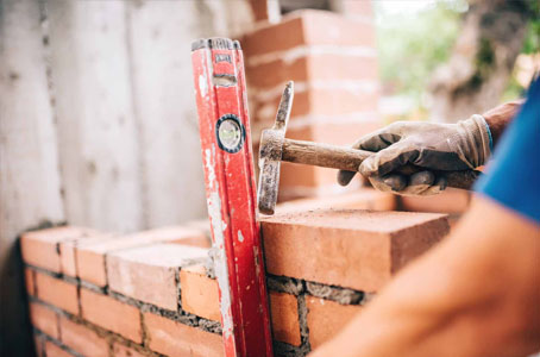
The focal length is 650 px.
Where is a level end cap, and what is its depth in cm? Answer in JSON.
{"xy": [215, 44], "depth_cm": 74.1}
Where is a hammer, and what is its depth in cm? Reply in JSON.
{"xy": [319, 158], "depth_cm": 84.1}
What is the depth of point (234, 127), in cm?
75.8
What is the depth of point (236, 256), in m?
0.754
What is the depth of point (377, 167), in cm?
83.5
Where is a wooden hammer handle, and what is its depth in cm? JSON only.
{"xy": [356, 158], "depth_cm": 86.9}
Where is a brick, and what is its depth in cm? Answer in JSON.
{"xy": [347, 245], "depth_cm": 70.5}
